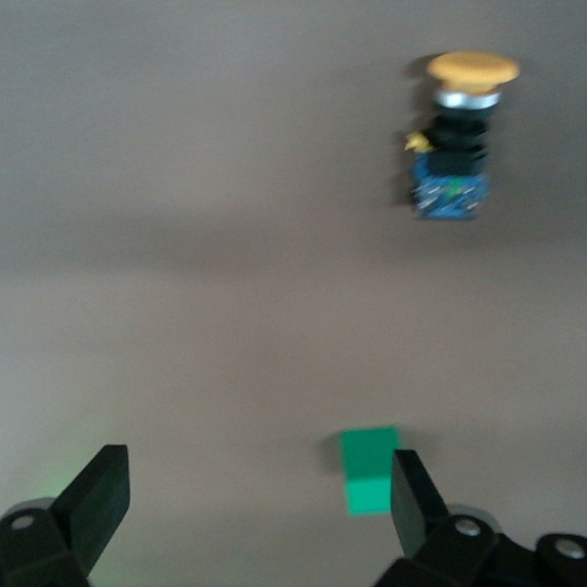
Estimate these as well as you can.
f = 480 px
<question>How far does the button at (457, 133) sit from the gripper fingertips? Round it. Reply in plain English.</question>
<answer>I'd put it at 19cm.</answer>
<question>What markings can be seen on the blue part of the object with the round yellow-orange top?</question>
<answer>Small pale specks and a green patch</answer>
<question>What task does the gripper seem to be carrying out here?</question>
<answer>It seems to be reaching toward a green block, perhaps to pick it up.</answer>
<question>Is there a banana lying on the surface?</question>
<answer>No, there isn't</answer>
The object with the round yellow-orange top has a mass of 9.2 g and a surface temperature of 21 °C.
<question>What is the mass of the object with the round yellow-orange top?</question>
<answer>Its mass is 9.2 g.</answer>
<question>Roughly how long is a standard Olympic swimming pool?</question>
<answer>An Olympic swimming pool is 50 metres long.</answer>
